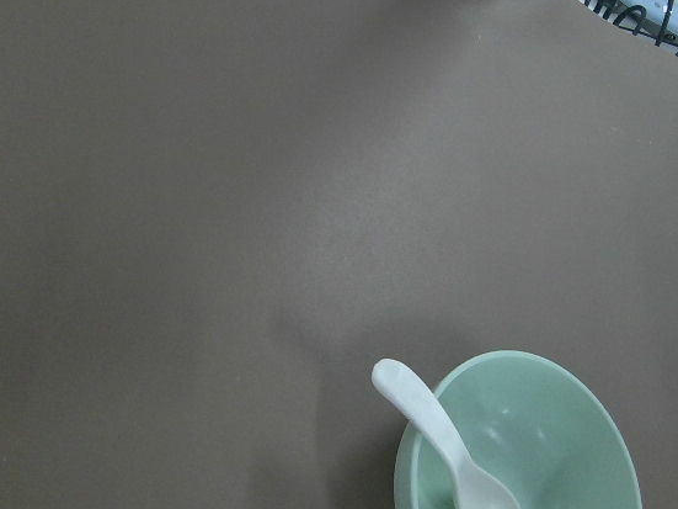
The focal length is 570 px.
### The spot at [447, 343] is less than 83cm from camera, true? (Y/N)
Y

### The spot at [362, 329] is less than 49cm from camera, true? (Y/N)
Y

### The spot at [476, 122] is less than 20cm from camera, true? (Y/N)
N

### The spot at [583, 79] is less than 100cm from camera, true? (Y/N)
Y

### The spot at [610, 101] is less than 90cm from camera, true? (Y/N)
Y

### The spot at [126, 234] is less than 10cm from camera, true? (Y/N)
N

